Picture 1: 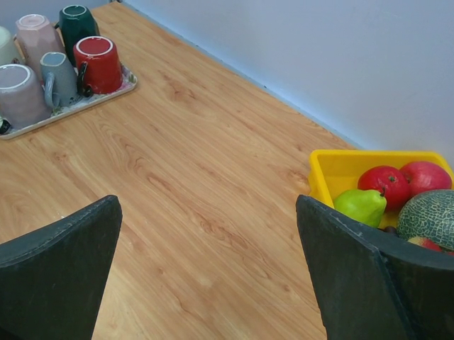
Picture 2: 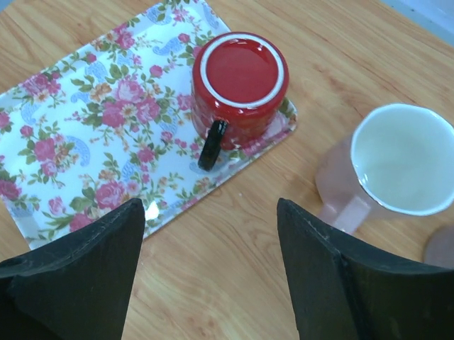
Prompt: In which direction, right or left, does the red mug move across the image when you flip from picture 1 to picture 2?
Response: Right.

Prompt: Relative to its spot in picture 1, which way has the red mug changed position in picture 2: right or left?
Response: Right.

